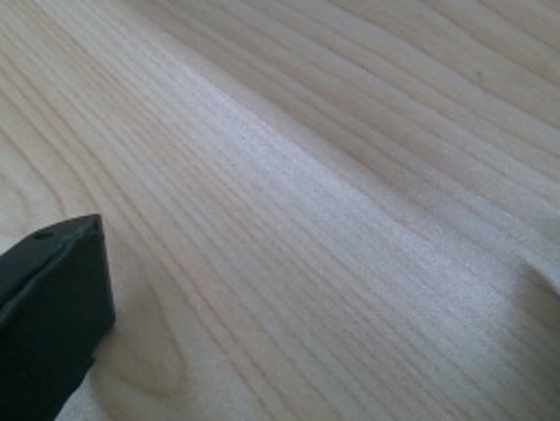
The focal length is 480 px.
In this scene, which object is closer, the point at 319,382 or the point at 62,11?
the point at 319,382

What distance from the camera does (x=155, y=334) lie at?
0.10m

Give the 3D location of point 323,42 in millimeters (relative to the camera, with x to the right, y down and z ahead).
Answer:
(12, -46, 127)

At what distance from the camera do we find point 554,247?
3.98 inches

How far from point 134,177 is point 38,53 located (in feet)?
0.16

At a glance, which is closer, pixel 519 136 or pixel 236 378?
pixel 236 378

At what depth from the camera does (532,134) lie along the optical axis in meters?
0.11

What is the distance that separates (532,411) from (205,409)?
6.1 cm

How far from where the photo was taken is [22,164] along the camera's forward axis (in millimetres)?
114

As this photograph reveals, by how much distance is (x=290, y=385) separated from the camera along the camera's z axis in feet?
0.30

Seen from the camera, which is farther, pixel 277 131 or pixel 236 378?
pixel 277 131

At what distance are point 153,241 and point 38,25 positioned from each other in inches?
2.99

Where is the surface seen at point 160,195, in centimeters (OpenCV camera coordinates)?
(-2.7, -0.4, 10.9)

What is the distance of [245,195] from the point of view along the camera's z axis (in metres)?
0.11

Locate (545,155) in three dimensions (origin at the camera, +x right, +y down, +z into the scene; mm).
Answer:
(64, -13, 110)

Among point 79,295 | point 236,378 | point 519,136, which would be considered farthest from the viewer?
point 519,136

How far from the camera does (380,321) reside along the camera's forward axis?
96 millimetres

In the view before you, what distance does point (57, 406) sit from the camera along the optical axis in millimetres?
69

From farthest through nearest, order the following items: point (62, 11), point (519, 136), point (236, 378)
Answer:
point (62, 11) → point (519, 136) → point (236, 378)

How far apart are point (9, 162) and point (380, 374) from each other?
9.6cm

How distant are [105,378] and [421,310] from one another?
0.06 meters

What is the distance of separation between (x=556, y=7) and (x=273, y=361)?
0.12 metres

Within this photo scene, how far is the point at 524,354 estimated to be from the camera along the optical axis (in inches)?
3.63
